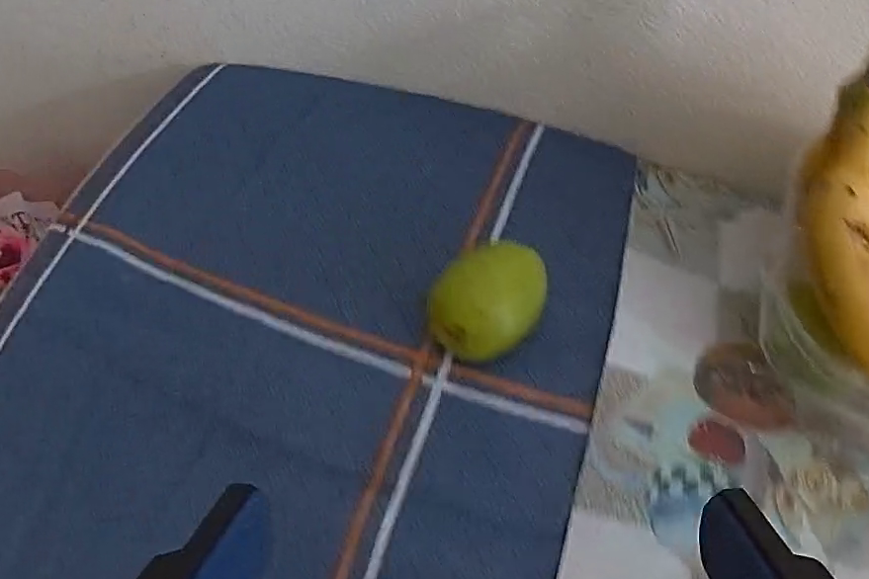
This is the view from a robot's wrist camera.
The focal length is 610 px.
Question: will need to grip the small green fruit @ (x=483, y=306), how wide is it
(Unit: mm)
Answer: My estimate is 52 millimetres.

